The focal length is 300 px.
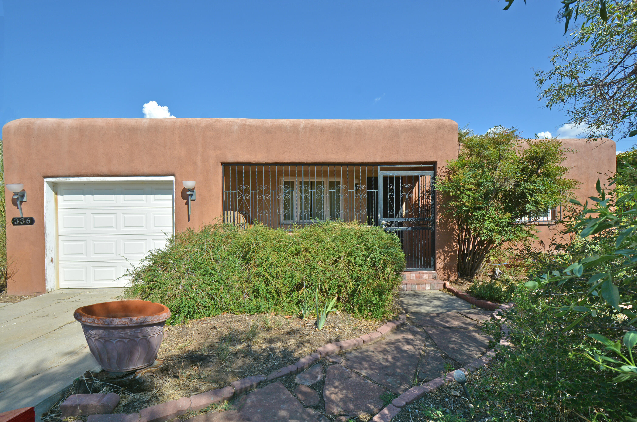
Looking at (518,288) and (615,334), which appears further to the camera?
(518,288)

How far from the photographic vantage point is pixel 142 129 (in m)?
6.40

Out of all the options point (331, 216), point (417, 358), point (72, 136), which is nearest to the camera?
point (417, 358)

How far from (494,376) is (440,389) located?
1.66ft

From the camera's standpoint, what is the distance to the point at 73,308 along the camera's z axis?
5.34 meters

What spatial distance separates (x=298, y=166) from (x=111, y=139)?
4.14 metres

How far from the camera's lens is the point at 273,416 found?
2488 mm

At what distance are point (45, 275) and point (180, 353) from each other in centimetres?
509

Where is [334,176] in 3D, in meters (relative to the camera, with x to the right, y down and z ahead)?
(0.43, -0.94, 8.10)

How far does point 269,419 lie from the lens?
2449mm

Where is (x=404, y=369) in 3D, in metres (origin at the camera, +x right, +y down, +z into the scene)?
(0.92, 1.71, 3.20)

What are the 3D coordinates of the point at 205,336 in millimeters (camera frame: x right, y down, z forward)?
(-1457, 1610, 3809)

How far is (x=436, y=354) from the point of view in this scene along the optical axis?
11.6ft

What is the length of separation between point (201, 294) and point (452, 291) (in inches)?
194

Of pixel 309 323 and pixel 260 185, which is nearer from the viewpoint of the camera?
pixel 309 323

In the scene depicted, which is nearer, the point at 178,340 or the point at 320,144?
the point at 178,340

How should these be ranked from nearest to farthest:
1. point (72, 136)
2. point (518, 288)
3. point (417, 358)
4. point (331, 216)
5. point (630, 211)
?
point (630, 211) → point (518, 288) → point (417, 358) → point (72, 136) → point (331, 216)

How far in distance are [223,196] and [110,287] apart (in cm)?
326

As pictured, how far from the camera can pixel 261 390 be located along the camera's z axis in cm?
282

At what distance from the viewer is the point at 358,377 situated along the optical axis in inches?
120

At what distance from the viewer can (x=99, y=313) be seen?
317 centimetres

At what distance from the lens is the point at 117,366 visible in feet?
9.07

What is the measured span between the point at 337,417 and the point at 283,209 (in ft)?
19.5
